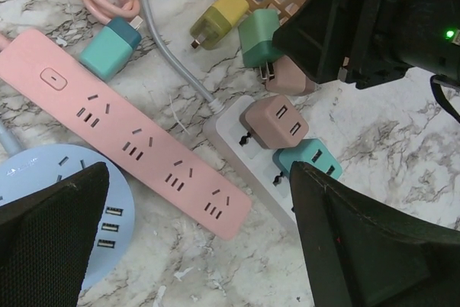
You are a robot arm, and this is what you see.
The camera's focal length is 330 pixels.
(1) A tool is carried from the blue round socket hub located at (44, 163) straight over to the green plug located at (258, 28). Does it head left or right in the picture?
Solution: Right.
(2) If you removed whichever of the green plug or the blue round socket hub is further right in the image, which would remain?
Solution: The blue round socket hub.
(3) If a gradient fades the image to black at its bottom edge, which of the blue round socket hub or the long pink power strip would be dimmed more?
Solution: The blue round socket hub.
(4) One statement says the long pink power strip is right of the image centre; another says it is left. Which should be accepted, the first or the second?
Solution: The second.
